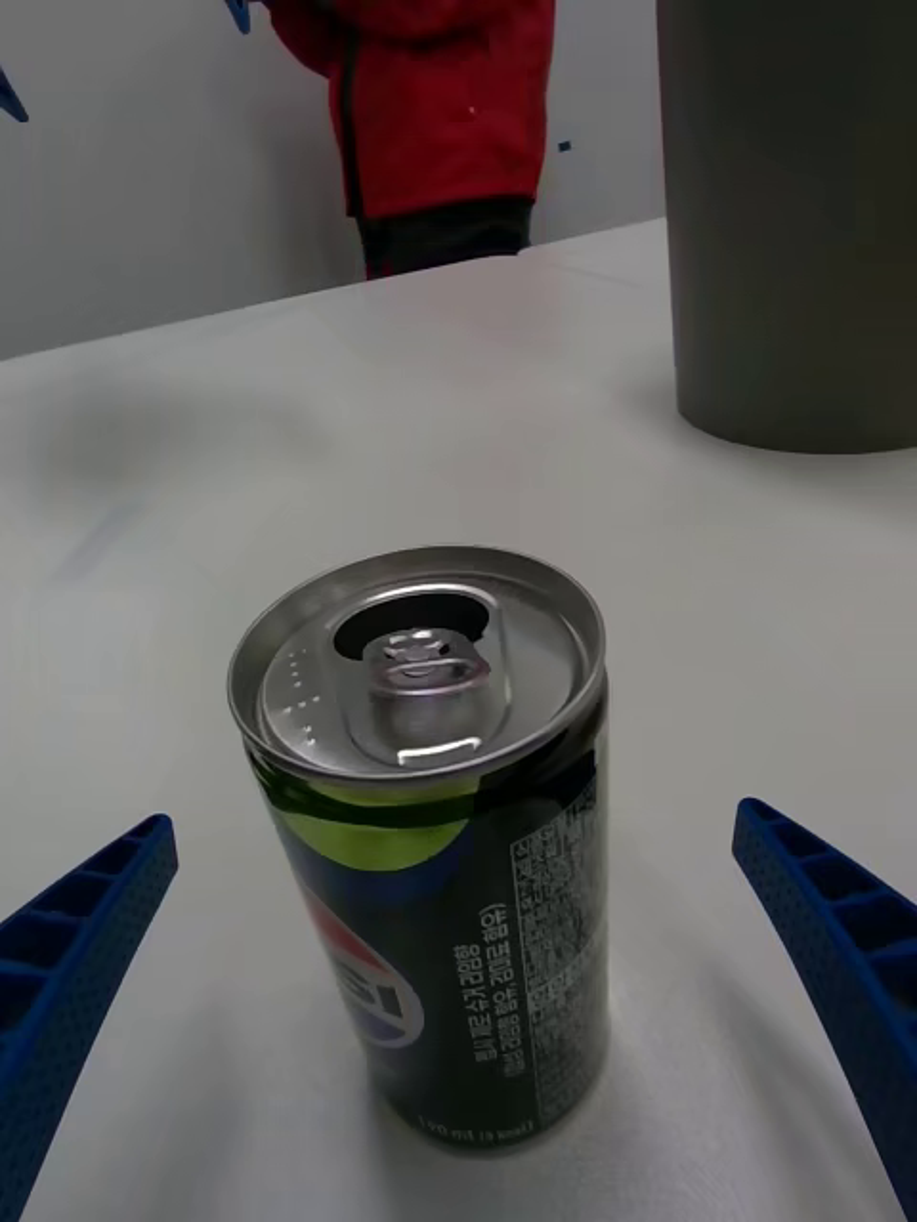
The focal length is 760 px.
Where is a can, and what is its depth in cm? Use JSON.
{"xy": [434, 774], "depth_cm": 8.3}
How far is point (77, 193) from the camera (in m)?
1.337
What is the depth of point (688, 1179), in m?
0.127
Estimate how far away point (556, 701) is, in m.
0.090
